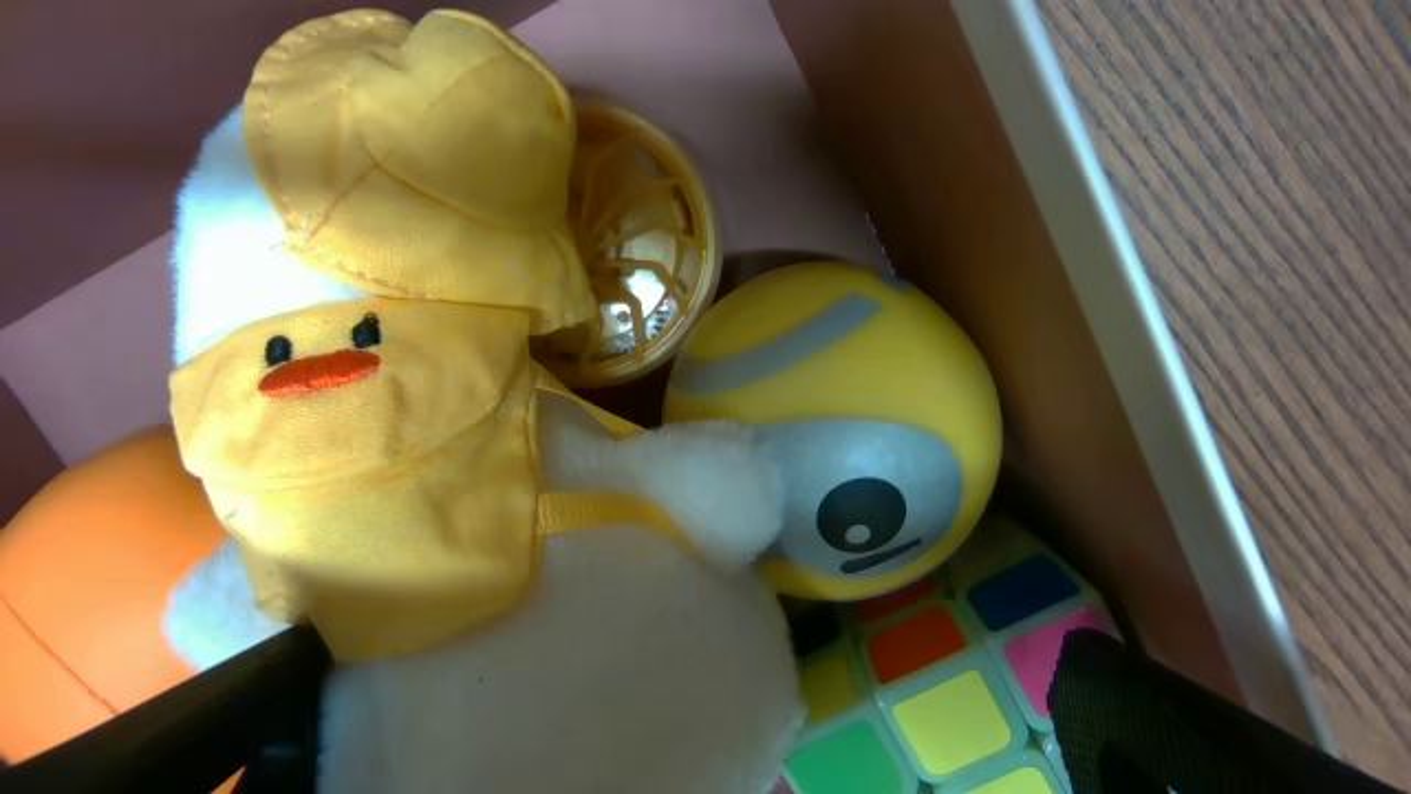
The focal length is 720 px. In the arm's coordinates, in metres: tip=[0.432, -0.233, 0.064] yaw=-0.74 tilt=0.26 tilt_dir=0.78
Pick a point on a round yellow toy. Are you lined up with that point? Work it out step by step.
Round yellow toy: at (781, 373)
Spot straight below the gripper: (701, 652)
Offset right in the image ≈ 0.012 m
Offset up in the image ≈ 0.034 m
Image right, in the arm's axes = (cos(yaw), sin(yaw)) = (cos(-0.74), sin(-0.74)) = (0.738, -0.674)
Image up, in the arm's axes = (-sin(yaw), cos(yaw)) = (0.674, 0.738)
Move = offset right * image right + offset up * image up = 0.012 * (0.738, -0.674) + 0.034 * (0.674, 0.738) = (0.032, 0.017) m
Target = tip + move = (0.432, -0.233) + (0.032, 0.017) = (0.464, -0.216) m
Distance to move = sqrt(0.032^2 + 0.017^2) = 0.036 m
Lined up (within 0.02 m)? 0.036 >= 0.02, so no
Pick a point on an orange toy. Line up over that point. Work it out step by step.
Orange toy: at (115, 530)
Spot straight below the gripper: (701, 652)
Offset right in the image ≈ -0.089 m
Offset up in the image ≈ 0.010 m
Image right, in the arm's axes = (cos(yaw), sin(yaw)) = (cos(-0.74), sin(-0.74)) = (0.738, -0.674)
Image up, in the arm's axes = (-sin(yaw), cos(yaw)) = (0.674, 0.738)
Move = offset right * image right + offset up * image up = -0.089 * (0.738, -0.674) + 0.010 * (0.674, 0.738) = (-0.059, 0.067) m
Target = tip + move = (0.432, -0.233) + (-0.059, 0.067) = (0.373, -0.166) m
Distance to move = sqrt((-0.059)^2 + 0.067^2) = 0.089 m
Lined up before moving (within 0.02 m)? 0.089 >= 0.02, so no
